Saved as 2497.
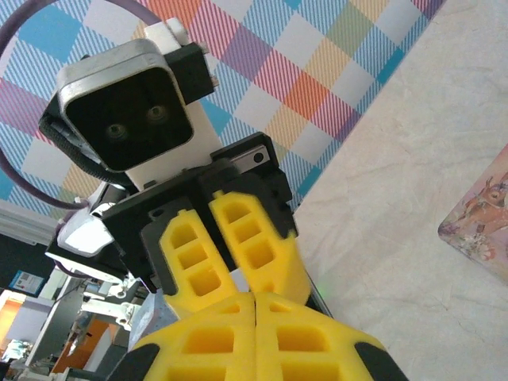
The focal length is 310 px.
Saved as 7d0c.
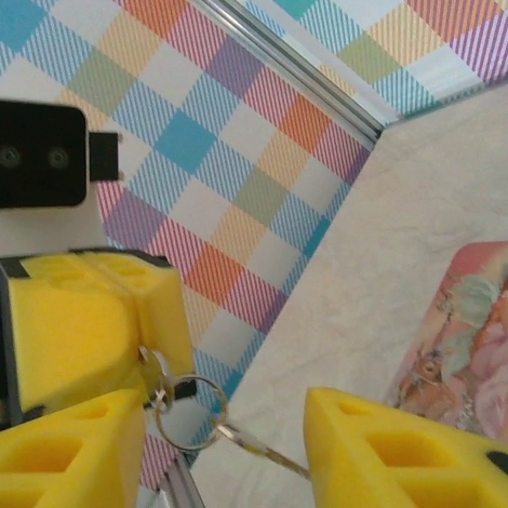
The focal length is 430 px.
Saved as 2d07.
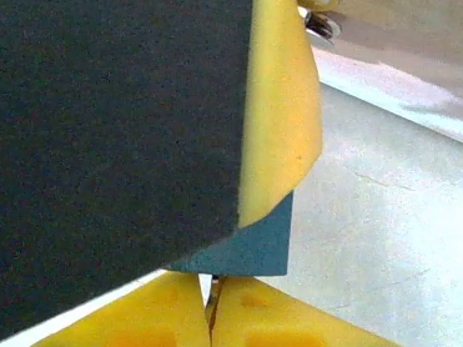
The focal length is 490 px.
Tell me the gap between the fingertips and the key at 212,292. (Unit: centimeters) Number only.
1.2
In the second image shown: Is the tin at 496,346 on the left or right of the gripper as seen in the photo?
right
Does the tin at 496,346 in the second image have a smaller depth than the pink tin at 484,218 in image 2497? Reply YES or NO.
YES
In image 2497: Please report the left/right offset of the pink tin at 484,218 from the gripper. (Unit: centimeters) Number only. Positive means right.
+24.0
